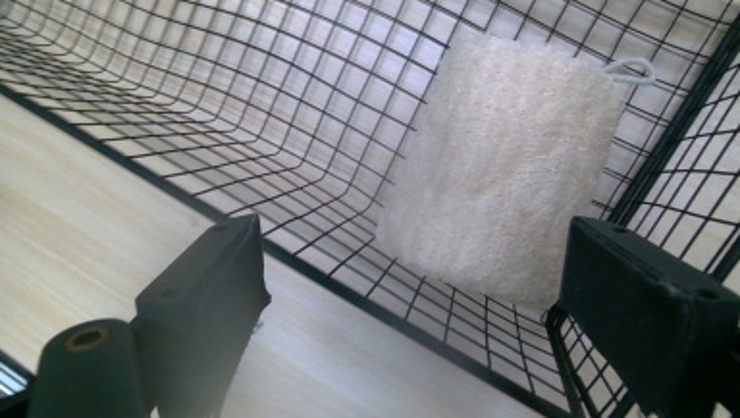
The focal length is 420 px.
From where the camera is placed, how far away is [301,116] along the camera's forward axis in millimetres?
203

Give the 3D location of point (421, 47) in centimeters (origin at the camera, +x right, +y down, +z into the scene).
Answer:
(2.3, -7.1, 18.4)

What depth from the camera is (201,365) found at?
68 mm

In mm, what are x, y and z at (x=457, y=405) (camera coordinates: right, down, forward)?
(41, 93, 194)

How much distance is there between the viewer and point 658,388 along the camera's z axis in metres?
0.068

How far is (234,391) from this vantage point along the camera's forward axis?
0.229m

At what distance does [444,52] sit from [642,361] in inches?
5.68

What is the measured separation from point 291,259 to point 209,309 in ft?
0.165

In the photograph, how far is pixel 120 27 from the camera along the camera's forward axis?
23.0 centimetres

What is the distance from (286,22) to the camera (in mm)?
202

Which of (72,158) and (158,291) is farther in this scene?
(72,158)

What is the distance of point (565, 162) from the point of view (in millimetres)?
118

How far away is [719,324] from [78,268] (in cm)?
30.1

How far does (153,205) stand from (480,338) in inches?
7.39

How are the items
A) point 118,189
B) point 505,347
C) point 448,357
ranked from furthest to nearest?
1. point 118,189
2. point 505,347
3. point 448,357

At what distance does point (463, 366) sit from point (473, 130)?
2.65 inches

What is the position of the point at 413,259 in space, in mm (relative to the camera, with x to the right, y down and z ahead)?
(13, 16, 129)

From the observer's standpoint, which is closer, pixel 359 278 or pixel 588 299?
pixel 588 299

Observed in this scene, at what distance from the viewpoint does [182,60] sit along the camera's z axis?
0.220 m

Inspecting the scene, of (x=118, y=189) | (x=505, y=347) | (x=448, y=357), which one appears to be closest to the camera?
(x=448, y=357)

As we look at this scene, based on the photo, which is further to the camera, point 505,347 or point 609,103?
point 505,347

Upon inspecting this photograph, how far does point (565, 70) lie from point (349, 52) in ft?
0.347

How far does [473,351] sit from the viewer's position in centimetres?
19.1
